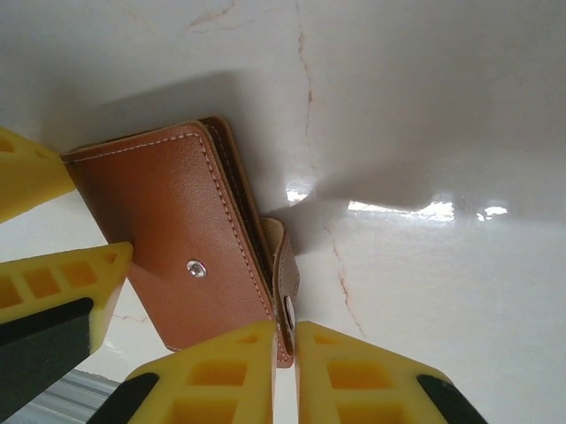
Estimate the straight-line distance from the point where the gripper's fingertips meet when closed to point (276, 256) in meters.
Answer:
0.031

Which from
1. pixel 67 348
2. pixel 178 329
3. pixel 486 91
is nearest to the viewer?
pixel 486 91

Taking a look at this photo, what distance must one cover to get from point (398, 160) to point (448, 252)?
37mm

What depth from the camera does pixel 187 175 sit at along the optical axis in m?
0.116

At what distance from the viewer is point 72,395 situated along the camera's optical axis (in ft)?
0.911

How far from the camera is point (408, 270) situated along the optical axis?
4.99 inches

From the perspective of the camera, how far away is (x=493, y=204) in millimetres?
106

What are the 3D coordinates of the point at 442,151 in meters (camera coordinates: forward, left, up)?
(0.104, -0.048, 0.018)

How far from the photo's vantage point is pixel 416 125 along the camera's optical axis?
0.337 feet

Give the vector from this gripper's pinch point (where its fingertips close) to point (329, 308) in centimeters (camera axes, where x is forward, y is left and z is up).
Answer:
(5.4, -1.9, -0.8)

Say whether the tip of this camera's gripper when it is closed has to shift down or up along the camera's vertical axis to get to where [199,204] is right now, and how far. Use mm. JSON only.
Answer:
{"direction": "up", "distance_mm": 36}

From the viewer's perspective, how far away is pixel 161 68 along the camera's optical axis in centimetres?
12.0

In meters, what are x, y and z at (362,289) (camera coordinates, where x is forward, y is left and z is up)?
(0.138, -0.032, -0.031)

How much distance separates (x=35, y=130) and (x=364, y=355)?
166 millimetres

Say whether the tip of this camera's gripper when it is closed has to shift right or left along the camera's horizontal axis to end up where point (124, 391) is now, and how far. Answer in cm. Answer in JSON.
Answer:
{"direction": "left", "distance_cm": 2.8}

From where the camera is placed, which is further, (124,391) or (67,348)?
(67,348)

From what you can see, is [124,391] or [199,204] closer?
[124,391]

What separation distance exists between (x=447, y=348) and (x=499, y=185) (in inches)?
2.81

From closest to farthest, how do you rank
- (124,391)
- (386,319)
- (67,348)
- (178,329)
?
(124,391)
(67,348)
(386,319)
(178,329)

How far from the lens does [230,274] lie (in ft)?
0.427

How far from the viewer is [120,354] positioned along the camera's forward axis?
0.226m

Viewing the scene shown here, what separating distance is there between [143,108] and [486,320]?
150mm

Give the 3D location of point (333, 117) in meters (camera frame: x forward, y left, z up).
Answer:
(0.110, -0.017, 0.030)

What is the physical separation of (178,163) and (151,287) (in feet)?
0.218

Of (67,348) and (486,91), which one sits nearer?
(486,91)

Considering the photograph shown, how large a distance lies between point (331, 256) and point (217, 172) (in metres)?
0.055

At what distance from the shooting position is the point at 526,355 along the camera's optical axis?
0.127 m
